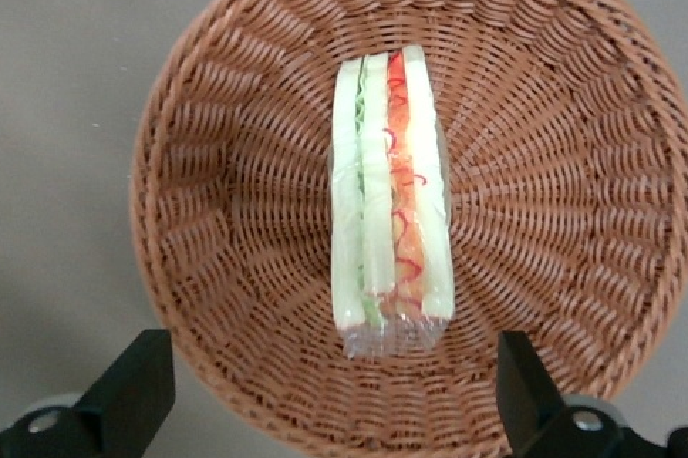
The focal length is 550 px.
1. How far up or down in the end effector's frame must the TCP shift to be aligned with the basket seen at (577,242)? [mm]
down: 22
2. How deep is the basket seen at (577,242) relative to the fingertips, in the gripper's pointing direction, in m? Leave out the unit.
0.160
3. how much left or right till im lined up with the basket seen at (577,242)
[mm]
right: 130
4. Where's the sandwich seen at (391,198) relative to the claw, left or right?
right
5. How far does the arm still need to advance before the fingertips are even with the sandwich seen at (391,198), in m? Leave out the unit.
0.078
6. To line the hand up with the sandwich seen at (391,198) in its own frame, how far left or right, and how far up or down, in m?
right: 0.017, up: 0.024
